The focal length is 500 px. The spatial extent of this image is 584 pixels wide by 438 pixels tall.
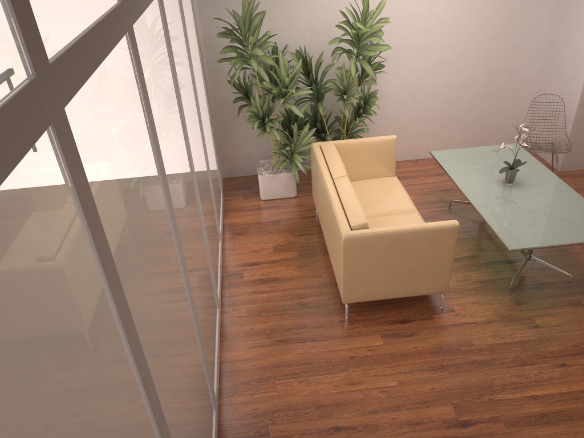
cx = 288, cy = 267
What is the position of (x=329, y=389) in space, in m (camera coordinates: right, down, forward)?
(0.29, 0.84, 3.50)

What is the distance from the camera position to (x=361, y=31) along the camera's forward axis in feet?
15.4

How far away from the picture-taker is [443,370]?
3570 mm

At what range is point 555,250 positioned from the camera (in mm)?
4650

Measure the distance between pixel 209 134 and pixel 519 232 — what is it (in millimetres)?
2947

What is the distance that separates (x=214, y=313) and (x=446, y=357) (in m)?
1.75

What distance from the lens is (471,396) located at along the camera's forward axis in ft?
11.1

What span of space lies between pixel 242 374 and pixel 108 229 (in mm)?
2388

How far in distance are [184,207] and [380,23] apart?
120 inches

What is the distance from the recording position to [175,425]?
2.05m

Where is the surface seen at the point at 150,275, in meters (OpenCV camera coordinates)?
(-0.52, 0.03, 1.89)

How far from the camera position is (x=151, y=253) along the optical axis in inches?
76.7

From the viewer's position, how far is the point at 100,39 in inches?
60.4

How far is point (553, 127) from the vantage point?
5935 millimetres

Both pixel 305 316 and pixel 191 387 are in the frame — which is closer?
pixel 191 387

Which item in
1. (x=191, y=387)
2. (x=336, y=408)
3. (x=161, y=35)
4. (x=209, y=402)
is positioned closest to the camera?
(x=191, y=387)

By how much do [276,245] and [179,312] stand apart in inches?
105

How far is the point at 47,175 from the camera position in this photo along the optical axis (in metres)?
1.07

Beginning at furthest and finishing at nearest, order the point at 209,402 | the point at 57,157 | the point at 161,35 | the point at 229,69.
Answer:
the point at 229,69 → the point at 209,402 → the point at 161,35 → the point at 57,157

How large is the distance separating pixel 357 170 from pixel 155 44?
116 inches

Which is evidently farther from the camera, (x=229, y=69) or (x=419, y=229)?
(x=229, y=69)

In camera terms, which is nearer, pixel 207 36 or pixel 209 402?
pixel 209 402

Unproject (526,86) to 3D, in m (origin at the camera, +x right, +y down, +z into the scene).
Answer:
(2.84, -2.17, 6.01)
